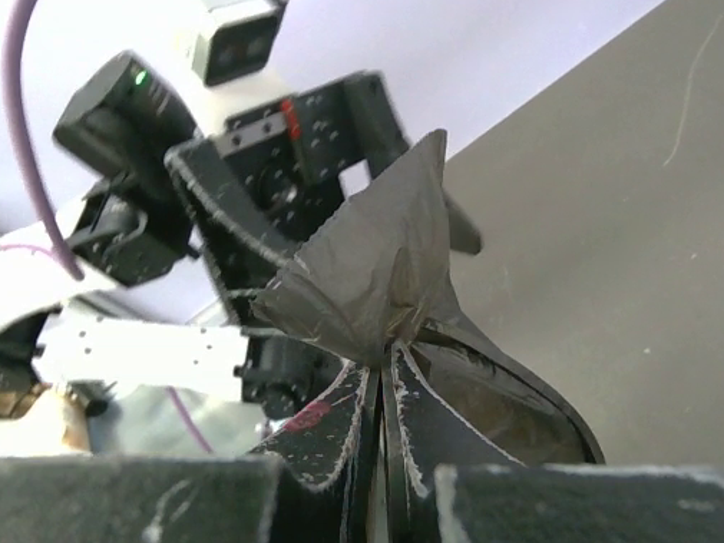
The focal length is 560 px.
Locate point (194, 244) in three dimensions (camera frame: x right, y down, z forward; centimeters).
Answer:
(-11.9, -1.9, 40.7)

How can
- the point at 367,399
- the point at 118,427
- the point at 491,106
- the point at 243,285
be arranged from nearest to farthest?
the point at 367,399 → the point at 243,285 → the point at 491,106 → the point at 118,427

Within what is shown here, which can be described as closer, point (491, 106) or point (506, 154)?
point (506, 154)

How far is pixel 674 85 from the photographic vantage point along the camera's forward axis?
0.64 m

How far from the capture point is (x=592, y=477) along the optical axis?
0.106 feet

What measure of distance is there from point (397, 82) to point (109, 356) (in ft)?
1.61

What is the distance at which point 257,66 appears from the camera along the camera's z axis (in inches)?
11.77

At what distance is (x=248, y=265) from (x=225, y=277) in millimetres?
12

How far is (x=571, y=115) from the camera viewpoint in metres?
0.71

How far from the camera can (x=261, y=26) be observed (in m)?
0.28

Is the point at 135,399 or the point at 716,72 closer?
the point at 716,72

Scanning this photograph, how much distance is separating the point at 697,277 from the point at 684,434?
152 millimetres

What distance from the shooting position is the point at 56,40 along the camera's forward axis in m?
0.63

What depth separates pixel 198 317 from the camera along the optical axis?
0.92 meters

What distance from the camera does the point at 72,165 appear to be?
2.344 ft

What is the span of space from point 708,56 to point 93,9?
2.292 ft

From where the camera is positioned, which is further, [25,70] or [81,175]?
[81,175]

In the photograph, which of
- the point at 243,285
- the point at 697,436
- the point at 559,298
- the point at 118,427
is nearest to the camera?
the point at 243,285

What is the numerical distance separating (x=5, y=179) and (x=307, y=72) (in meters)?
0.40

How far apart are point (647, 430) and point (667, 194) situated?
0.26 metres

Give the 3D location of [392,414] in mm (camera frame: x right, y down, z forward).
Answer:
(5, 24, 95)

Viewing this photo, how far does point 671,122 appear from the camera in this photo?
616 millimetres

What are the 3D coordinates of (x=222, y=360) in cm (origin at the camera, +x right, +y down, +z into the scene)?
(-13.8, 8.9, 56.9)
